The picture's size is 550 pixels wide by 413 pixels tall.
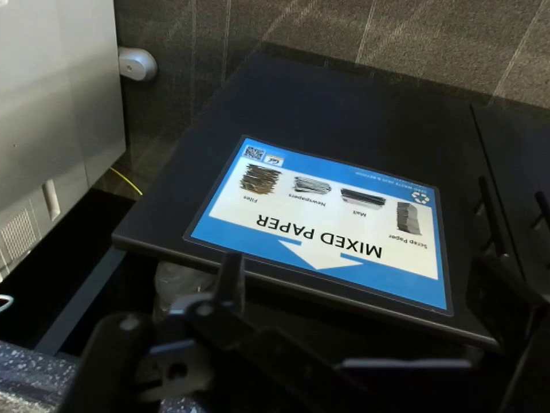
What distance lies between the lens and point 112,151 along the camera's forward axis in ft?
3.63

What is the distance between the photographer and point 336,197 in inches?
21.16

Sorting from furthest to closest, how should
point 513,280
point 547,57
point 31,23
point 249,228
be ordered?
point 547,57, point 31,23, point 249,228, point 513,280

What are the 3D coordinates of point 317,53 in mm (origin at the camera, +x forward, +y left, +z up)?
(940, -94, 342)

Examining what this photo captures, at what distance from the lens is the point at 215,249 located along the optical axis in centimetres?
44.2

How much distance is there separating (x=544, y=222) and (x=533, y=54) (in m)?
0.47

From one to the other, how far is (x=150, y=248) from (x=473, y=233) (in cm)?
38.7

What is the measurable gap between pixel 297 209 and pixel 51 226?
668 millimetres

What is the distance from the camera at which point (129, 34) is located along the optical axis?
1012 millimetres

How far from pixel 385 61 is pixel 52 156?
28.93 inches

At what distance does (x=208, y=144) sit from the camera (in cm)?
58.6

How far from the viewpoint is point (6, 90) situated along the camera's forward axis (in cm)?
71.7

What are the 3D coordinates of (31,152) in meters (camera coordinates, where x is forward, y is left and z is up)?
(0.813, 0.467, 0.103)

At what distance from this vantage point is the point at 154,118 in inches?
44.83

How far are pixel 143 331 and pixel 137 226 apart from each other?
365 mm

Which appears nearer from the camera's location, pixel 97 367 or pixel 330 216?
pixel 97 367

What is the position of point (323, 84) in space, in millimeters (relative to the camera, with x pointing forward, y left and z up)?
(802, -92, 232)

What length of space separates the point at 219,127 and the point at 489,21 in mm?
600

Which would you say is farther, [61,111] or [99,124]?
[99,124]

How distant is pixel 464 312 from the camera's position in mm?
427

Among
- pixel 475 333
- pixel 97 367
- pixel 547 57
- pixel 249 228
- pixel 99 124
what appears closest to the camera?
pixel 97 367

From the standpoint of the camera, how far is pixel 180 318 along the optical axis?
0.12 meters

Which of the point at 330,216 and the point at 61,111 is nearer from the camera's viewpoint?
the point at 330,216
